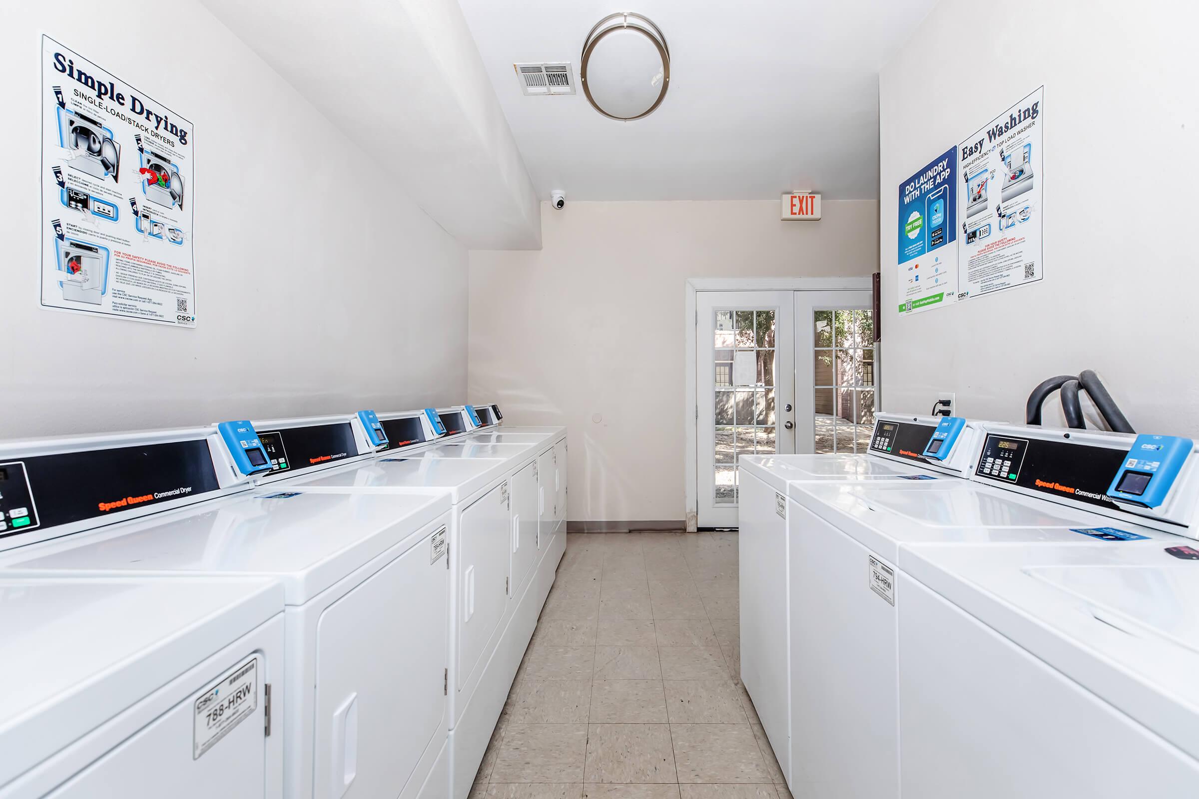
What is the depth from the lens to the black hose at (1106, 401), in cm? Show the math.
Opposite edges: (1082, 370), (1125, 432)
Physical size parallel to the image plane: about 16.9 cm
Size in pixels = sqrt((1125 - 1082)^2 + (432 - 370)^2) = 75 px
Focal length: about 480 px
Depth = focal length * physical size / size in pixels = 480 * 16.9 / 75 = 108.2 cm
